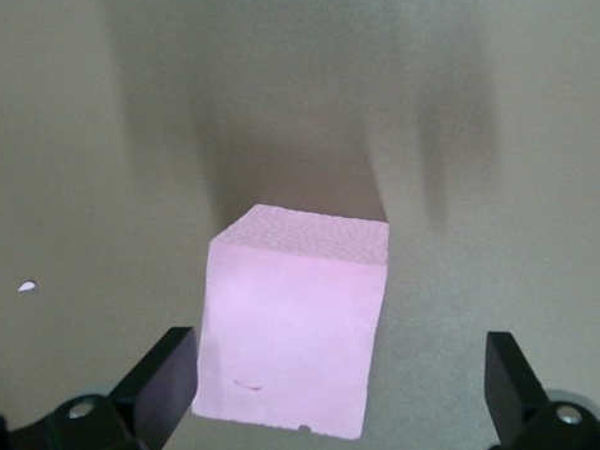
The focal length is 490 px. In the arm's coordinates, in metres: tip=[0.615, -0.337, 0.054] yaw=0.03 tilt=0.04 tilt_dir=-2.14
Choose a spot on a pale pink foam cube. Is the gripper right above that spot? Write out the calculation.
Pale pink foam cube: pixel (296, 336)
Going straight down, the gripper lands at: (342, 356)
Gap right in the picture ≈ -0.015 m
Gap up in the picture ≈ 0.007 m
Picture right, in the arm's axes = (cos(yaw), sin(yaw)) = (cos(0.03), sin(0.03)) = (1.000, 0.030)
Picture up, in the arm's axes = (-sin(yaw), cos(yaw)) = (-0.030, 1.000)
Move = gap right × picture right + gap up × picture up = -0.015 × (1.000, 0.030) + 0.007 × (-0.030, 1.000) = (-0.015, 0.007) m
Goal = tip + move = (0.615, -0.337) + (-0.015, 0.007) = (0.600, -0.330) m
Distance to move = √((-0.015)² + 0.007²) = 0.017 m
Lined up (within 0.02 m)? 0.017 < 0.02, so yes
